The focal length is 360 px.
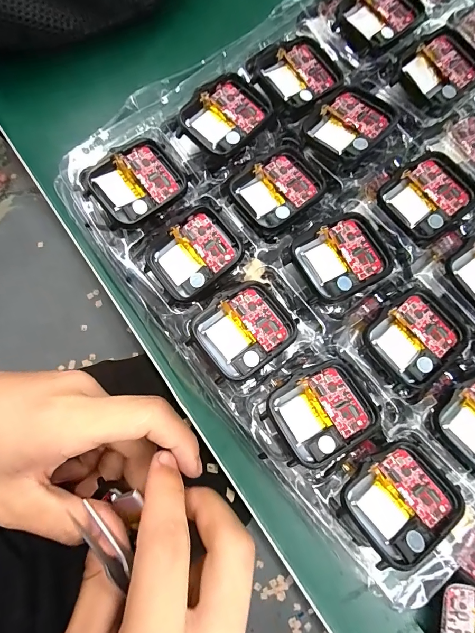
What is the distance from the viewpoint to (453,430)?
16.0cm

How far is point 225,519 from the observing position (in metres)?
0.152

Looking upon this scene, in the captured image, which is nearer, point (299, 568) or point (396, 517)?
point (396, 517)

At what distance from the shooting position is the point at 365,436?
0.494 ft

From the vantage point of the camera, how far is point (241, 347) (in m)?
0.166

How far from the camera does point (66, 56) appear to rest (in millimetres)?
275

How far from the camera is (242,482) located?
0.209 m

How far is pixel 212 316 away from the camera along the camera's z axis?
0.168 metres

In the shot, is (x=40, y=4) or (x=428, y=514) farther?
(x=40, y=4)

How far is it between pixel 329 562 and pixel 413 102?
0.256 meters

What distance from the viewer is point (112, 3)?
0.250 metres

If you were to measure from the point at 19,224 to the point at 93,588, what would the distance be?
107.6cm

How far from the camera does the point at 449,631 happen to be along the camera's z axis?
6.95 inches

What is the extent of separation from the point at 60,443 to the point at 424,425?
0.161 metres

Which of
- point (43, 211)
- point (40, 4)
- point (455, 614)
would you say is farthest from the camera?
point (43, 211)

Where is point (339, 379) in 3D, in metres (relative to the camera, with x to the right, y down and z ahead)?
(0.047, 0.030, 0.164)

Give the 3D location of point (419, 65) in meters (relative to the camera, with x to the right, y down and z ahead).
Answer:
(0.099, -0.135, 0.204)

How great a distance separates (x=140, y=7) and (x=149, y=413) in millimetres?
277

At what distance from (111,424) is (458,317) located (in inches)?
6.74

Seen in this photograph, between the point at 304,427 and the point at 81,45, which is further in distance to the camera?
the point at 81,45

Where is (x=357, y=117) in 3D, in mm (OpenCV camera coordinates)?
(63, -103, 195)

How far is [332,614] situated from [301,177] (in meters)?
0.236

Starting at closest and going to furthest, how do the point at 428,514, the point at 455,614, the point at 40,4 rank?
the point at 428,514 → the point at 455,614 → the point at 40,4
